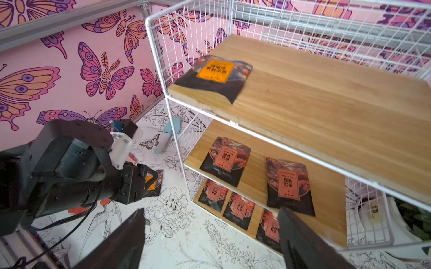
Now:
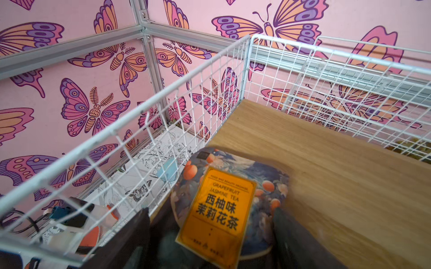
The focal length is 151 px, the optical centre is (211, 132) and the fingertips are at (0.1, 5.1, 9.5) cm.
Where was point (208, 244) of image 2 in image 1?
[212, 76]
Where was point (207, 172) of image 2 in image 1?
[210, 60]
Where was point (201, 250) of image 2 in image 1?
[208, 78]
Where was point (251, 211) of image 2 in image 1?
[233, 69]
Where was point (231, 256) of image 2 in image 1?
[223, 79]
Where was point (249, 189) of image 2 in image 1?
[232, 64]
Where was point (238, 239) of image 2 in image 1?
[226, 75]
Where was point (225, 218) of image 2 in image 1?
[220, 70]
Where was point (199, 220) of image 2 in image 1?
[207, 71]
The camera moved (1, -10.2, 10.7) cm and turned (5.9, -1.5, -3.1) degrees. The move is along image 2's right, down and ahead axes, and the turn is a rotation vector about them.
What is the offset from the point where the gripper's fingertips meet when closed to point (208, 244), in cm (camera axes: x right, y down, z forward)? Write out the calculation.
In image 1: (212, 76)
Lens distortion: small, but non-square pixels can throw off triangulation
Estimated depth: about 8.3 cm
Right of the camera: about -0.2 cm
Down from the camera: about 5.8 cm
From the fingertips = (right, down, depth) - fingertips = (-0.2, 5.8, 8.3) - (0.1, 5.1, 9.5) = (-0.3, 0.7, -1.2) cm
Is that point where the fingertips would close? yes
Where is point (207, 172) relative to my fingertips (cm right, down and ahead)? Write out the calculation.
In image 1: (210, 60)
Lens distortion: small, but non-square pixels can throw off triangulation
Estimated depth: about 11.4 cm
Right of the camera = (x - centre x) * depth / focal length = (207 - 211) * 11.4 / 151 = -0.3 cm
Down from the camera = (y - centre y) * depth / focal length = (172 - 132) * 11.4 / 151 = 3.0 cm
From the fingertips = (right, down, depth) - fingertips = (-0.3, 3.0, 11.4) - (0.1, 5.1, 9.5) = (-0.4, -2.1, 1.9) cm
Is that point where the fingertips would close? no
